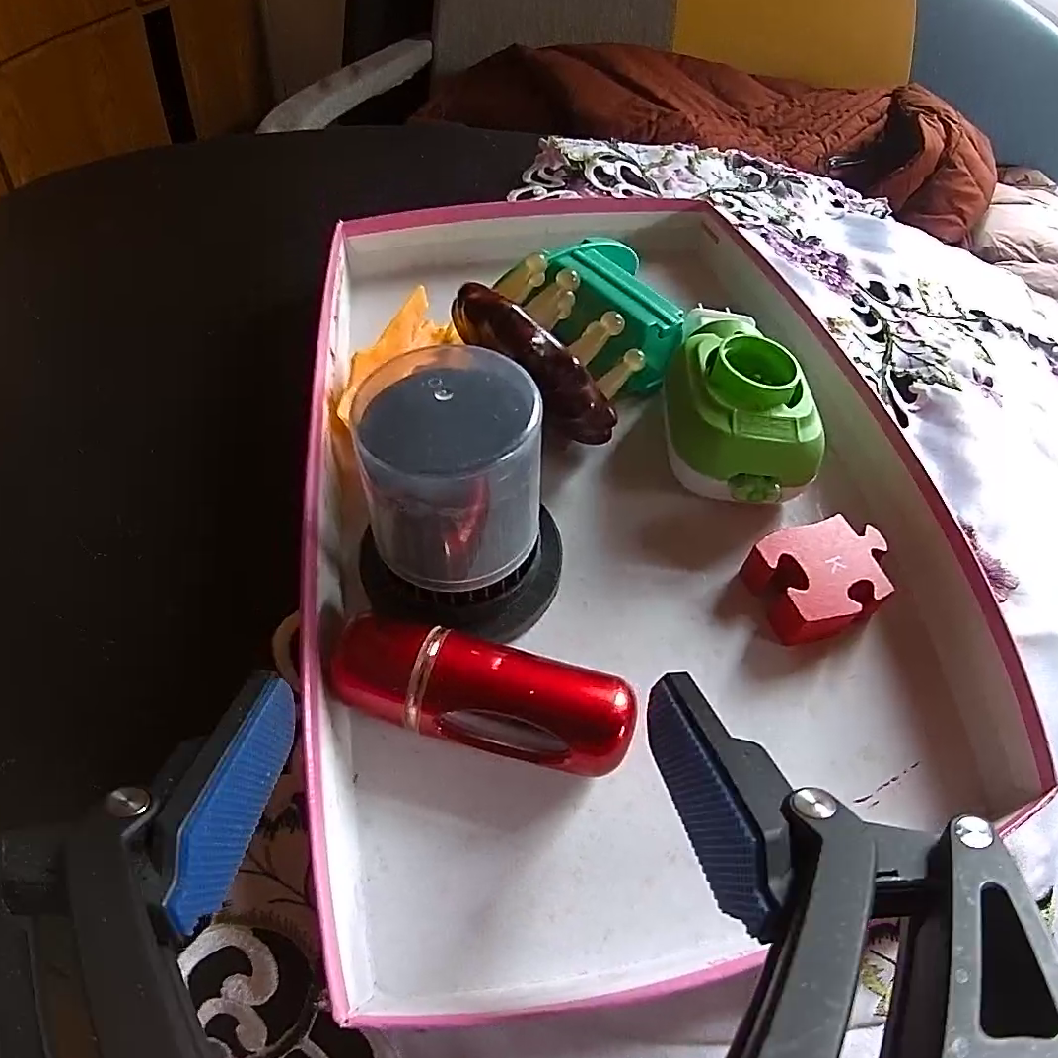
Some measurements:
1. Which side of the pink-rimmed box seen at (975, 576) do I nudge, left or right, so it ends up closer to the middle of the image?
right
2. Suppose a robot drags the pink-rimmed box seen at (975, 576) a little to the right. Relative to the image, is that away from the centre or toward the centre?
away from the centre
